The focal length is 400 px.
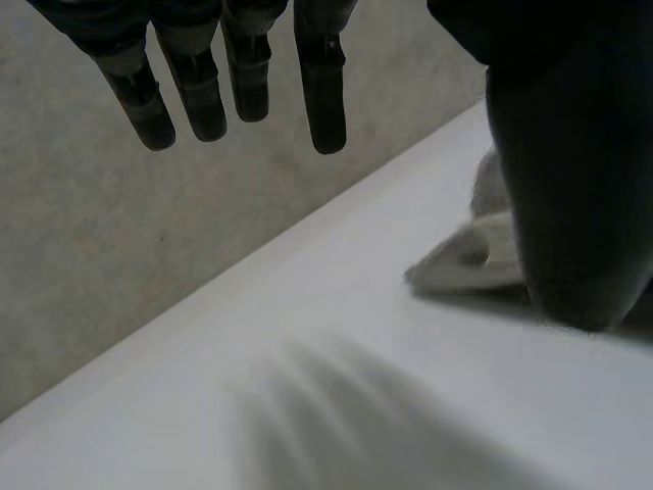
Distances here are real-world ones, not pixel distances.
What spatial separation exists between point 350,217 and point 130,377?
1.082 feet

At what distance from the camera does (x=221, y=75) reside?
64.1cm

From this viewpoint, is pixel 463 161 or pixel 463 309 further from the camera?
pixel 463 161

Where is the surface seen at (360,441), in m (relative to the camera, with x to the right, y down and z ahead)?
(0.016, 0.093, 0.191)

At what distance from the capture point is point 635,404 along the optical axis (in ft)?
0.47

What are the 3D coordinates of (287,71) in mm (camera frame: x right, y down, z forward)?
(-69, -304, 688)

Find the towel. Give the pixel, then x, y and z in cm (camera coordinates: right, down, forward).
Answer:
(469, 260), at (8.9, 0.8, 24.9)

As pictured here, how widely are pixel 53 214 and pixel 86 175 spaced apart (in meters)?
0.07

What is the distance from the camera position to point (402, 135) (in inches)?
31.39

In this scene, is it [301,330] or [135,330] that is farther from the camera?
[135,330]

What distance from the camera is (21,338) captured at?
0.56 metres

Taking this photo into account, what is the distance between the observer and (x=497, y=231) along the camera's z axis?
0.24m

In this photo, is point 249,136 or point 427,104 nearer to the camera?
point 249,136

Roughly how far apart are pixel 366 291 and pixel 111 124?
484 millimetres

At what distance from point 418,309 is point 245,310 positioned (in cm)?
23.0

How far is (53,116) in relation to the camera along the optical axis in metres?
0.55

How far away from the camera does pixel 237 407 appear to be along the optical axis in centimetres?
27.0

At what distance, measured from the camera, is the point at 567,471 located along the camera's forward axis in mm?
136
